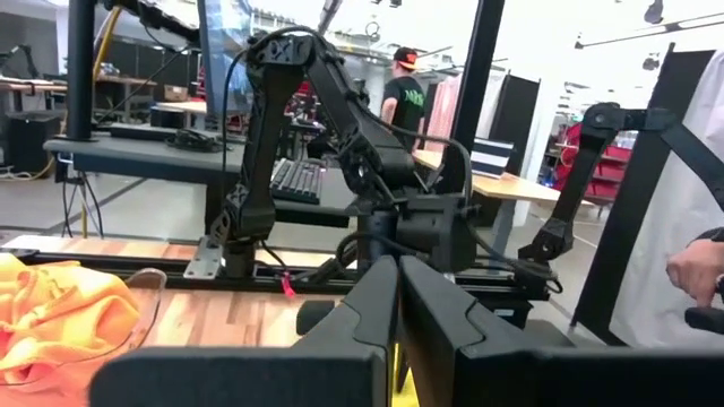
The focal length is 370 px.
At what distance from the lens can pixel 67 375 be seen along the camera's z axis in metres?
0.298

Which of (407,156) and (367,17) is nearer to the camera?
(407,156)

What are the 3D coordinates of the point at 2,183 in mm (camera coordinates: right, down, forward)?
(-3168, -203, 3174)

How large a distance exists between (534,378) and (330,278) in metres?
0.647

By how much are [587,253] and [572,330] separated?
1608 millimetres

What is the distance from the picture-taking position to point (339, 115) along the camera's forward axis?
428 mm

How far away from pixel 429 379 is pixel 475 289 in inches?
28.06

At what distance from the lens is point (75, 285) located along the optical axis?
0.351 metres

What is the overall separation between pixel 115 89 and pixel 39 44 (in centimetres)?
121.7

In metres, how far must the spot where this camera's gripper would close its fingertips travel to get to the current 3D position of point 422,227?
0.250

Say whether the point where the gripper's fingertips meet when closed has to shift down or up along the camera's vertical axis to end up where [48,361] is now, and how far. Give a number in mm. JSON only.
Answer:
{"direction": "down", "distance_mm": 102}

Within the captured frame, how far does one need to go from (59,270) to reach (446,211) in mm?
396

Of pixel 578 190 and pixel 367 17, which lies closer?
pixel 578 190

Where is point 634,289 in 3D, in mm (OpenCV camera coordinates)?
(1511, 467, 2037)

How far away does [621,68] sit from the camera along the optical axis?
14.272 ft

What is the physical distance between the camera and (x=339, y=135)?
42.6 centimetres

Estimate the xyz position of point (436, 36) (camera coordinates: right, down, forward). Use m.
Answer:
(0.938, -2.253, 4.826)

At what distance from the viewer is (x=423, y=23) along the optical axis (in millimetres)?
4784

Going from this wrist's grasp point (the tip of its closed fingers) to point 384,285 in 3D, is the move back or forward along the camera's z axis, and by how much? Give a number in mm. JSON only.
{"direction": "back", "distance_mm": 26}

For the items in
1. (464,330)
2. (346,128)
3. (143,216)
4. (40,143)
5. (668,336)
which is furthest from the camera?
(40,143)

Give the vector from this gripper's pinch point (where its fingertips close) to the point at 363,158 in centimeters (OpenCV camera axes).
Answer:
(-1.2, -7.0, 27.8)

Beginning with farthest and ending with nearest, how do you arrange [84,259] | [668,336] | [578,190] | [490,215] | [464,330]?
1. [490,215]
2. [668,336]
3. [578,190]
4. [84,259]
5. [464,330]

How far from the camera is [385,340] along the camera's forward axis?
59mm

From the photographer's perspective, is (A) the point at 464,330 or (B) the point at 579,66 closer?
(A) the point at 464,330

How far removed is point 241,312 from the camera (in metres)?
0.568

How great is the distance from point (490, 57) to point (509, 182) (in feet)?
6.733

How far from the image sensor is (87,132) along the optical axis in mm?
889
